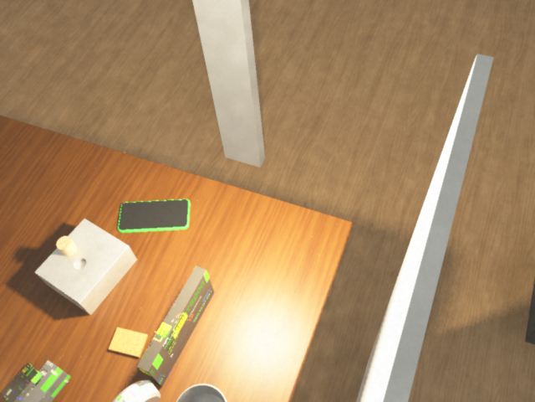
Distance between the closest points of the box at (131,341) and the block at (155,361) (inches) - 1.7in
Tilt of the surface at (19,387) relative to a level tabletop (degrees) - 42°
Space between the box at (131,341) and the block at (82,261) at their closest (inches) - 2.5in
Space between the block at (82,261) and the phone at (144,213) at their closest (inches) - 1.2in
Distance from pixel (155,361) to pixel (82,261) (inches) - 10.8in
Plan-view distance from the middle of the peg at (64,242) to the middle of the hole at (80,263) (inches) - 1.5in
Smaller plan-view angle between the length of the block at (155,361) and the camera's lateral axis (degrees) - 65°
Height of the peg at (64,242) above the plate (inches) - 1.1in
